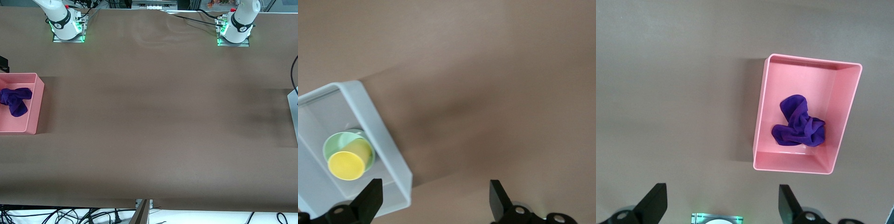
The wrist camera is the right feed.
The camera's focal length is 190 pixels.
can u tell if the cloth at (799, 129) is left or right of gripper
Answer:
right
How much distance separates the camera from the cloth at (799, 129) in inches? Number only.
Answer:
21.4
